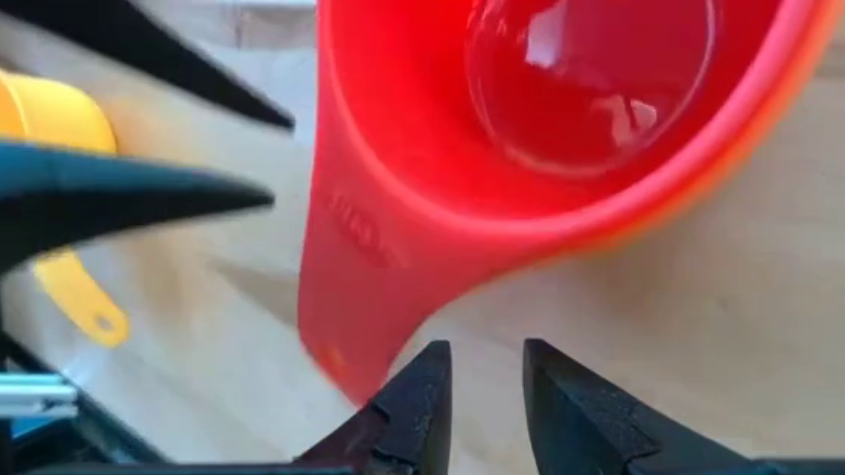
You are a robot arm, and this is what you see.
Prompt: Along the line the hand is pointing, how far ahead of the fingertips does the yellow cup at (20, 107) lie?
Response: 12.4 cm

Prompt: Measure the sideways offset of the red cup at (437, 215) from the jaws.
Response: Left by 1.2 cm

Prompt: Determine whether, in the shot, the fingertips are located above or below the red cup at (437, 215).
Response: Below

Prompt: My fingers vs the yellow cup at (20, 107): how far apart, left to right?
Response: Left by 19.1 cm

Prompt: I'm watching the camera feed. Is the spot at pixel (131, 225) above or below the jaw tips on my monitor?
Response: Above

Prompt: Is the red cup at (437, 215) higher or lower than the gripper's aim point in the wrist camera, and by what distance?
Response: Up by 3.4 cm

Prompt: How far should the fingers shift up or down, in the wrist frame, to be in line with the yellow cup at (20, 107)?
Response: Up by 5.0 cm

